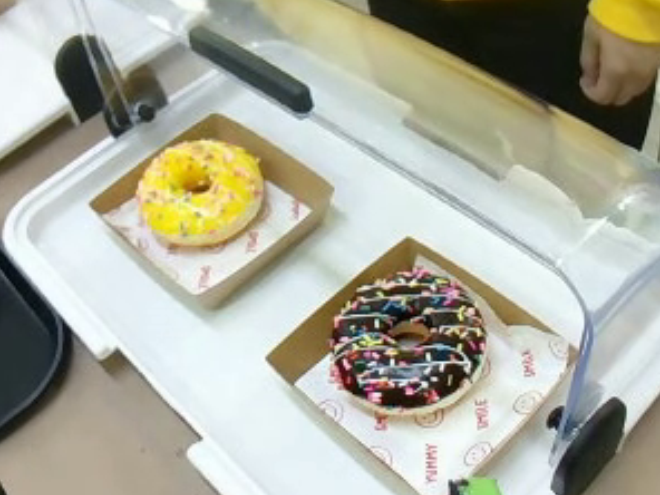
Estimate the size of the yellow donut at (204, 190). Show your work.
True span ≈ 9.0 cm
Edge pixels: (137, 193), (261, 193)
Apparent span = 261 − 137 = 124 px
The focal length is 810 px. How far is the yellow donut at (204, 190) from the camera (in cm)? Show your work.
Depth = focal length × true span ÷ apparent span = 810 × 9.0 ÷ 124 = 58.8 cm
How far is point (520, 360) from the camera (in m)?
0.468
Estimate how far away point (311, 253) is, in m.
0.574
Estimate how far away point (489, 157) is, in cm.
36.9
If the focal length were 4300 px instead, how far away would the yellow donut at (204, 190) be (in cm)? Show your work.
Depth = focal length × true span ÷ apparent span = 4300 × 9.0 ÷ 124 = 312.1 cm
